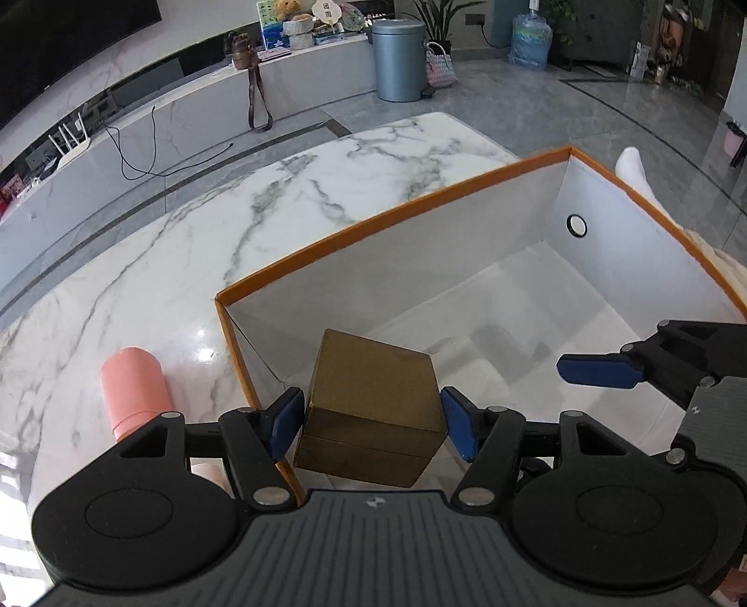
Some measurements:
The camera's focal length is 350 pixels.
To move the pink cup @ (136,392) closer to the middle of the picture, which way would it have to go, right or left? right
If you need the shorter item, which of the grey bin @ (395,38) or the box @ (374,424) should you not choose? the grey bin
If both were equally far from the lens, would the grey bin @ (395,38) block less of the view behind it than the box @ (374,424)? no
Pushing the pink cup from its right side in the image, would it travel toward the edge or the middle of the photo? the edge
